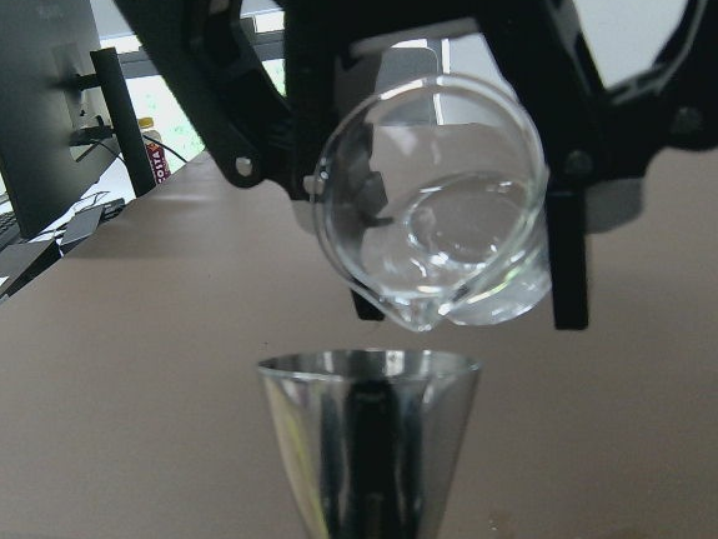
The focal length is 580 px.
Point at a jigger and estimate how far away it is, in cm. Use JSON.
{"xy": [370, 423], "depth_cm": 12.4}
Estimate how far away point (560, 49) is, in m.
0.107
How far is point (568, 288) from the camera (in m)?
0.129
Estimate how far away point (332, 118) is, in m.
0.130
